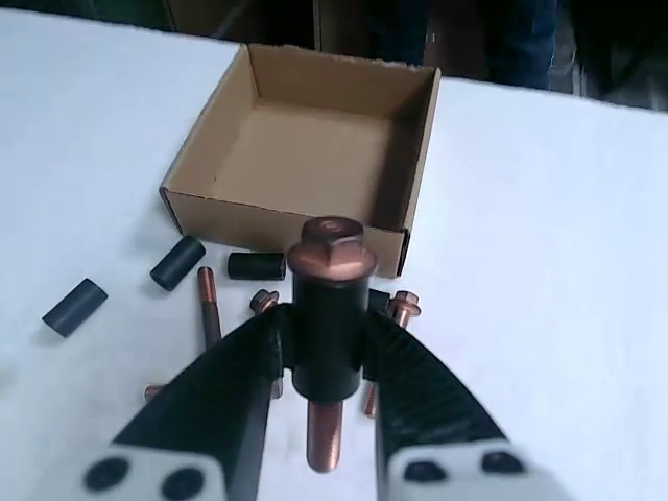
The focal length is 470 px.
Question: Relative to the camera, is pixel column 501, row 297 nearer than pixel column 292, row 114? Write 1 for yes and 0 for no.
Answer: 1

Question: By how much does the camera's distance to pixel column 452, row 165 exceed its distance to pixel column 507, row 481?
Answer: 293 mm.

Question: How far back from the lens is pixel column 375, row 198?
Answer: 351 mm.

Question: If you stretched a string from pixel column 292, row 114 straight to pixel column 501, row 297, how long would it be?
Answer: 234 mm.

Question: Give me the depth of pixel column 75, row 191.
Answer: 350 mm.

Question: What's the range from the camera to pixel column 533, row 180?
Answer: 357 mm.

